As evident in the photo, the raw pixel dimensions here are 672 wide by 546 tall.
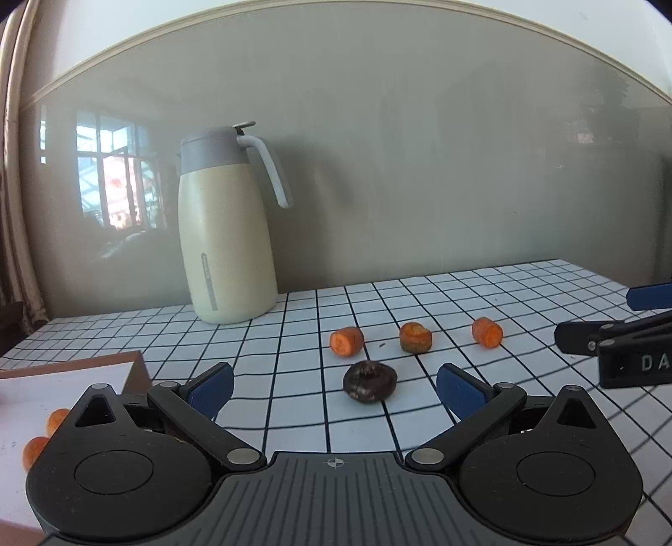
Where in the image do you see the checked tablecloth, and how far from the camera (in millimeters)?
(525, 286), 443 millimeters

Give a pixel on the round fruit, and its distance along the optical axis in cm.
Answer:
(370, 381), 24.1 cm

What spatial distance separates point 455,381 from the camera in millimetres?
119

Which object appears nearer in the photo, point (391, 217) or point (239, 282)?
point (239, 282)

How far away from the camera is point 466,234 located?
0.556 m

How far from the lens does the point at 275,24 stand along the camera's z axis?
41.3cm

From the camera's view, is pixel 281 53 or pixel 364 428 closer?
pixel 364 428

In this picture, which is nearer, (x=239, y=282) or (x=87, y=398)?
(x=87, y=398)

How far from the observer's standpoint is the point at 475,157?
513 mm

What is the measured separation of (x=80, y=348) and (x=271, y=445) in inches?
15.40

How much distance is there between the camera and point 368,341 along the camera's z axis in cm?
34.7

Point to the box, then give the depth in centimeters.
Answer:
[135, 370], 23.8 centimeters

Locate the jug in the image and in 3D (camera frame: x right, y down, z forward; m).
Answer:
[225,235], at (-0.144, -0.071, 0.389)

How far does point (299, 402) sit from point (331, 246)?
338 millimetres

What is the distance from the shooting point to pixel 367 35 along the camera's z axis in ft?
1.414

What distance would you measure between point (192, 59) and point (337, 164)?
0.355 m

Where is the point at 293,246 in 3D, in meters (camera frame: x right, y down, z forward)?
(-0.074, -0.075, 0.541)

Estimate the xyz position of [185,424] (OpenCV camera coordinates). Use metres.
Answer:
(-0.039, 0.035, 0.070)

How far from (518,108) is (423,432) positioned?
0.632m

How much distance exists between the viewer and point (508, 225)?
0.557 meters

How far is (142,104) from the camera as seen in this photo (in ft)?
1.428
